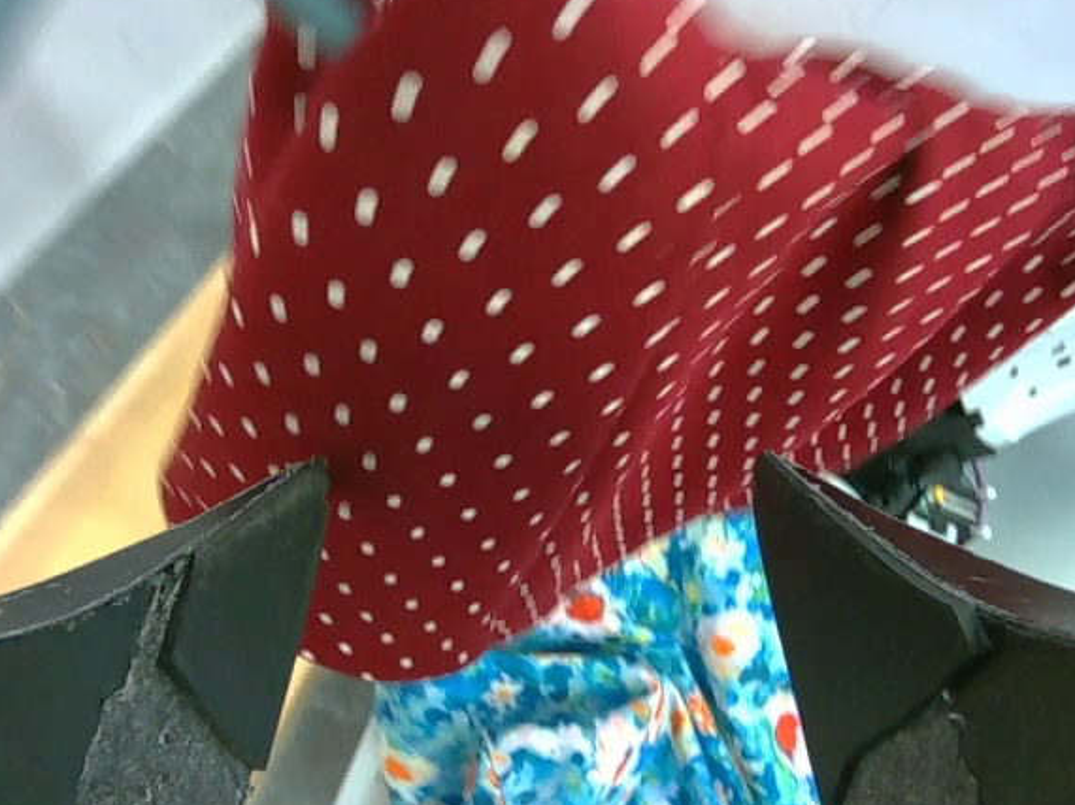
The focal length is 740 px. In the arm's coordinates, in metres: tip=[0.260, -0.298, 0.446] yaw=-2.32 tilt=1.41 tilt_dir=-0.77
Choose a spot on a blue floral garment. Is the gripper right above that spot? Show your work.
Blue floral garment: at (638, 709)
Spot straight below the gripper: (485, 684)
Error right in the picture ≈ 0.075 m
Error up in the picture ≈ -0.016 m
Picture right, in the arm's axes = (cos(yaw), sin(yaw)) = (cos(-2.32), sin(-2.32)) = (-0.681, -0.732)
Picture up, in the arm's axes = (-sin(yaw), cos(yaw)) = (0.732, -0.681)
Move = error right × picture right + error up × picture up = 0.075 × (-0.681, -0.732) + (-0.016) × (0.732, -0.681) = (-0.063, -0.044) m
New position = tip + move = (0.260, -0.298) + (-0.063, -0.044) = (0.197, -0.342) m
Distance to move = √((-0.063)² + (-0.044)²) = 0.077 m
Lined up (within 0.02 m)? 0.077 ≥ 0.02, so no
